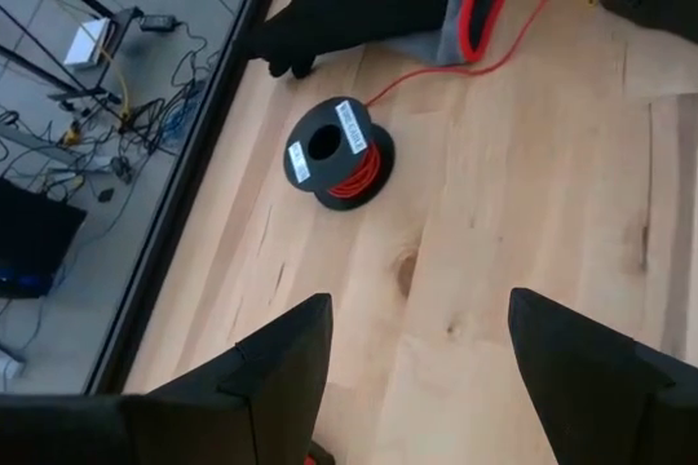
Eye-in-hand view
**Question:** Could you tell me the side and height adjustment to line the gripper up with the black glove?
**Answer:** Left: 0.065 m, then up: 0.097 m.

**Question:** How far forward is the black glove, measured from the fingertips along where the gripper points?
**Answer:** About 0.252 m.

